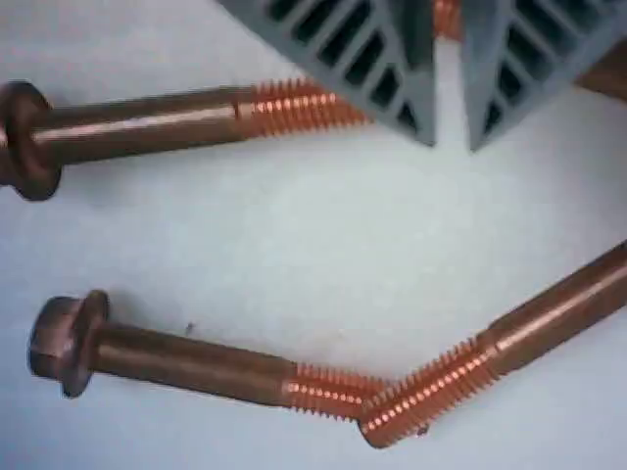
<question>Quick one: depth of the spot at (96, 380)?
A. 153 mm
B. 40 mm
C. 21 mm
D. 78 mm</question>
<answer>A</answer>
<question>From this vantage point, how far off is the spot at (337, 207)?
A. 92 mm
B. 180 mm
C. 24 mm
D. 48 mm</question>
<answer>B</answer>
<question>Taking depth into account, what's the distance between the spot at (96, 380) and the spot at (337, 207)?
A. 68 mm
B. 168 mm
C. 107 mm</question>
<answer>C</answer>
